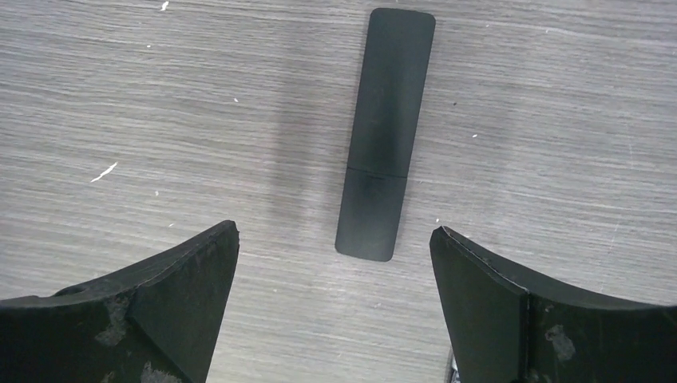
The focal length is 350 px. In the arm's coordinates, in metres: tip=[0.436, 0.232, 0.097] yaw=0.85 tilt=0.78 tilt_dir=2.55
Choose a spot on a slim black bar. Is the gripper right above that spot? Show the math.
Slim black bar: pixel (388, 136)
Going straight down, the gripper lands at: (350, 206)
Error right in the picture ~ 0.023 m
Error up in the picture ~ 0.045 m
Picture right, in the arm's axes = (cos(yaw), sin(yaw)) = (cos(0.85), sin(0.85)) = (0.660, 0.751)
Picture up, in the arm's axes = (-sin(yaw), cos(yaw)) = (-0.751, 0.660)
Move = error right * picture right + error up * picture up = 0.023 * (0.660, 0.751) + 0.045 * (-0.751, 0.660) = (-0.019, 0.047) m
Target = tip + move = (0.436, 0.232) + (-0.019, 0.047) = (0.417, 0.279) m
Distance to move = sqrt((-0.019)**2 + 0.047**2) = 0.051 m
Lined up (within 0.02 m)? 0.051 >= 0.02, so no
